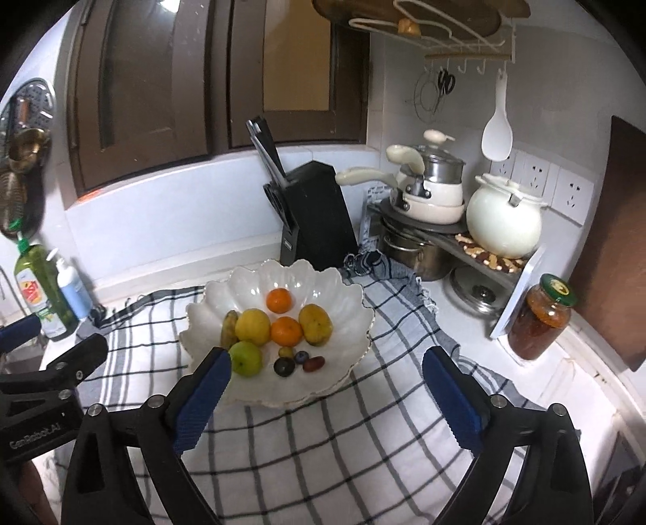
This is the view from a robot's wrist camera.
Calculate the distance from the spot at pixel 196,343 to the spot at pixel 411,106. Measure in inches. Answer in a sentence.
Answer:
From the spot at pixel 196,343 to the spot at pixel 411,106 it is 27.5 inches.
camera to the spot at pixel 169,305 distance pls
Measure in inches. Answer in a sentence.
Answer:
The distance from the camera to the spot at pixel 169,305 is 17.4 inches.
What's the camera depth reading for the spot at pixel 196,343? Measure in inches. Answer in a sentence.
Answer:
The spot at pixel 196,343 lies at roughly 12.6 inches from the camera.
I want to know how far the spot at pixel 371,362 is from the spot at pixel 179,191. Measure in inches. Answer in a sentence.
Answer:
The distance separating the spot at pixel 371,362 and the spot at pixel 179,191 is roughly 19.0 inches.
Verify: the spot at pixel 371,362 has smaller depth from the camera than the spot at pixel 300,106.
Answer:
Yes.
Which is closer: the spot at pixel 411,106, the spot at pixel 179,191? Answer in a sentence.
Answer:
Of the spot at pixel 179,191 and the spot at pixel 411,106, the one nearer the lens is the spot at pixel 179,191.
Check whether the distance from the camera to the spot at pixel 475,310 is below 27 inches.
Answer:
Yes.
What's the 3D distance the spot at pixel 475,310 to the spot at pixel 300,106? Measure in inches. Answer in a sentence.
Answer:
The estimated distance from the spot at pixel 300,106 to the spot at pixel 475,310 is 24.4 inches.
